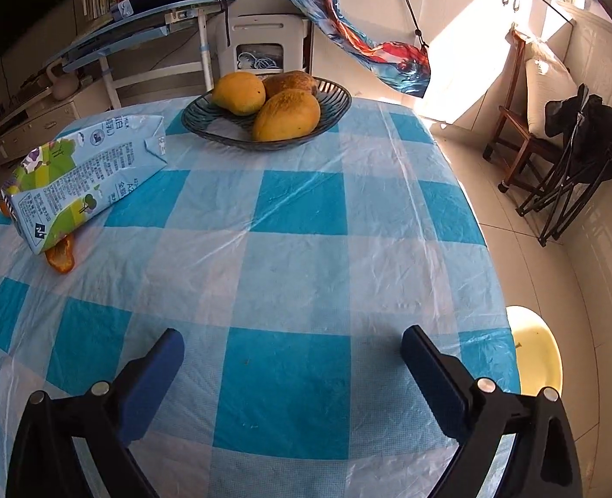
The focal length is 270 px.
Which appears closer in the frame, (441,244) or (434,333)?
(434,333)

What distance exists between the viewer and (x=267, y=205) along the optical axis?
0.159 m

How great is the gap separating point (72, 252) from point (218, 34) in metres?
1.074

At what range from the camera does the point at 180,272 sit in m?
0.129

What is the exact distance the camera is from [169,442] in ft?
0.260

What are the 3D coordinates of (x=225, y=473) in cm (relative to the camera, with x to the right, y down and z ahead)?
(-3.1, 9.0, 7.4)

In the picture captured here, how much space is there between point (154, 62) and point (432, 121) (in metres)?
1.433

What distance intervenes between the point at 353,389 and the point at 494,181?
120.8 centimetres

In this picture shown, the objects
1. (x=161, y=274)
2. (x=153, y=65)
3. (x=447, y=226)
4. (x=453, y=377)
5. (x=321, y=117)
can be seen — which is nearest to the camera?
(x=453, y=377)

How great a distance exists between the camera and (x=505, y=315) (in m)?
0.117

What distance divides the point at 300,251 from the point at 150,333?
0.088 metres

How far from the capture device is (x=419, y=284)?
0.423ft

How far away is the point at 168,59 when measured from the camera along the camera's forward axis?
3.206ft

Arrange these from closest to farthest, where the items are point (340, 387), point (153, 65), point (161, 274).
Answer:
1. point (340, 387)
2. point (161, 274)
3. point (153, 65)

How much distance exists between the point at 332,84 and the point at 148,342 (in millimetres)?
267

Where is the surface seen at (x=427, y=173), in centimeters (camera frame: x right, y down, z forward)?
(9.4, -5.8, 18.4)

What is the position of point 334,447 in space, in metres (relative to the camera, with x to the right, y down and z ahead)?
(0.012, 0.078, 0.084)

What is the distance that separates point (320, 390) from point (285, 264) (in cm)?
6.4

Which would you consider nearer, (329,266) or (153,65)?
(329,266)

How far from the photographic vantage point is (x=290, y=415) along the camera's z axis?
0.092 meters

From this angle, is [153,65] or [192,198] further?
[153,65]

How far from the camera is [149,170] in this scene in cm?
16.9

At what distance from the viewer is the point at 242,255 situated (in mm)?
137
